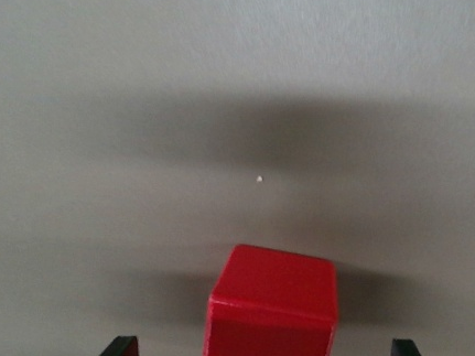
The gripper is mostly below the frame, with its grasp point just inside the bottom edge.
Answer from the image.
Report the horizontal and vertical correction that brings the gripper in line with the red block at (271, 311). 0.1 inches right and 0.6 inches up
